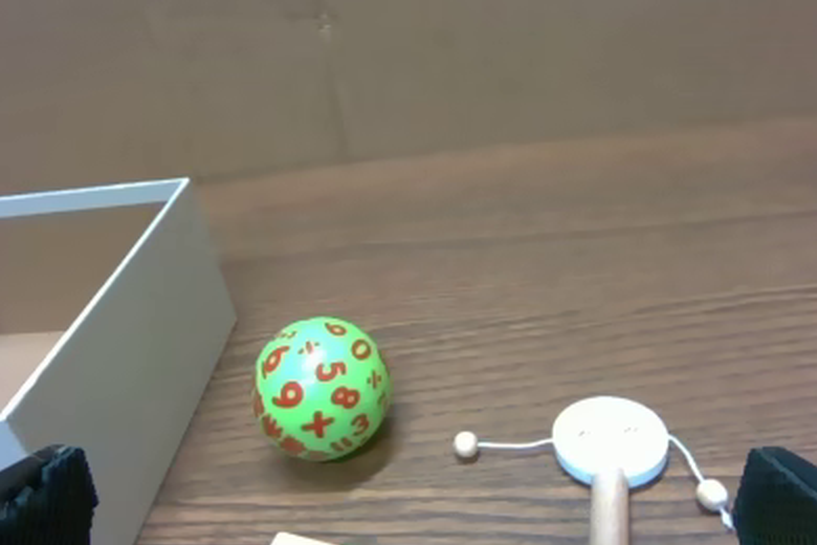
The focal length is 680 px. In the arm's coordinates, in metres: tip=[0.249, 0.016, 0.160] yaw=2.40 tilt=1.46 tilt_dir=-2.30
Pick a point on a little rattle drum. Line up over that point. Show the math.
Little rattle drum: pixel (612, 441)
Going straight down, the gripper lands: below the image
Offset right in the image: about 0.070 m
Offset up in the image: about 0.149 m
Image right, in the arm's axes = (cos(yaw), sin(yaw)) = (cos(2.40), sin(2.40)) = (-0.737, 0.675)
Image up, in the arm's axes = (-sin(yaw), cos(yaw)) = (-0.675, -0.737)
Move = offset right * image right + offset up * image up = 0.070 * (-0.737, 0.675) + 0.149 * (-0.675, -0.737) = (-0.152, -0.063) m
New position = tip + move = (0.249, 0.016) + (-0.152, -0.063) = (0.097, -0.047) m
Distance to move = sqrt((-0.152)^2 + (-0.063)^2) = 0.165 m
Lined up already (within 0.02 m)? 0.165 >= 0.02, so no
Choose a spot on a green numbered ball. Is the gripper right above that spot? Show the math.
Green numbered ball: pixel (319, 380)
Going straight down, the gripper lands: below the image
Offset right in the image: about -0.055 m
Offset up in the image: about 0.158 m
Image right, in the arm's axes = (cos(yaw), sin(yaw)) = (cos(2.40), sin(2.40)) = (-0.737, 0.675)
Image up, in the arm's axes = (-sin(yaw), cos(yaw)) = (-0.675, -0.737)
Move = offset right * image right + offset up * image up = -0.055 * (-0.737, 0.675) + 0.158 * (-0.675, -0.737) = (-0.066, -0.154) m
New position = tip + move = (0.249, 0.016) + (-0.066, -0.154) = (0.183, -0.138) m
Distance to move = sqrt((-0.066)^2 + (-0.154)^2) = 0.168 m
Lined up (within 0.02 m)? 0.168 >= 0.02, so no
